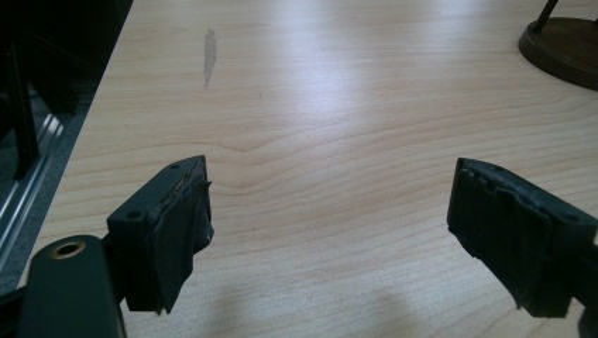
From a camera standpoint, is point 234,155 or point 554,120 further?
point 554,120

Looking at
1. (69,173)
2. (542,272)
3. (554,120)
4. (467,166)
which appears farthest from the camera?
(554,120)

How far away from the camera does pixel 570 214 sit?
0.204 feet

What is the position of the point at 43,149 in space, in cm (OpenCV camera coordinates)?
(-94.2, -7.1, 111.7)

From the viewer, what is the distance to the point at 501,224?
0.076 meters

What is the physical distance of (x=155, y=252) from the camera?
6.5cm

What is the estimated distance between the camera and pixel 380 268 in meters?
0.125

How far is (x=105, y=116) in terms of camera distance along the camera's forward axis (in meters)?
0.188

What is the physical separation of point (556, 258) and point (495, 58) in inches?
9.44

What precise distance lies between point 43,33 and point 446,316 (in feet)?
4.816

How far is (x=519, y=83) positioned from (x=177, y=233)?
0.254 metres

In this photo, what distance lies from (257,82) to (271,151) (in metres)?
0.071

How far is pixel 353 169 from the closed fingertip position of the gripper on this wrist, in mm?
52

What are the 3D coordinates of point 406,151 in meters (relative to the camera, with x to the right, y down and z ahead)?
(0.060, -0.010, 0.172)

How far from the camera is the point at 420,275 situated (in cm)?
12.3

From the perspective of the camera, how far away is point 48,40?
3.587ft

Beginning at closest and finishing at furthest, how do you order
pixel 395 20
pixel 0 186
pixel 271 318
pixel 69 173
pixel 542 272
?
pixel 542 272, pixel 271 318, pixel 69 173, pixel 395 20, pixel 0 186

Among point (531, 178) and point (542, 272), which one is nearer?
point (542, 272)

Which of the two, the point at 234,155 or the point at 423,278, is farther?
the point at 234,155

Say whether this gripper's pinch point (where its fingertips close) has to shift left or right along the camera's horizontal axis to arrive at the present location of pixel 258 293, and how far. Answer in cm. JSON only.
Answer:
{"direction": "left", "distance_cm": 2.5}

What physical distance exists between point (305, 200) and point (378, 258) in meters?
0.042

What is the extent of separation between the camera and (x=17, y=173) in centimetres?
101.3

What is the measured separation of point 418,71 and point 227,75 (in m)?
0.142

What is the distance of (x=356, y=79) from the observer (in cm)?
22.0

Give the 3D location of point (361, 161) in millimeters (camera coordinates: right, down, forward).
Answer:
(34, -4, 166)

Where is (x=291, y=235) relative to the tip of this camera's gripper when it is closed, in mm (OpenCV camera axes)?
(-13, 22, 21)

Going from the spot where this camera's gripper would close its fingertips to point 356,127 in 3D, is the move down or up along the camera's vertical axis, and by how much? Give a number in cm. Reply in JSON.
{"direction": "up", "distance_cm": 3.3}
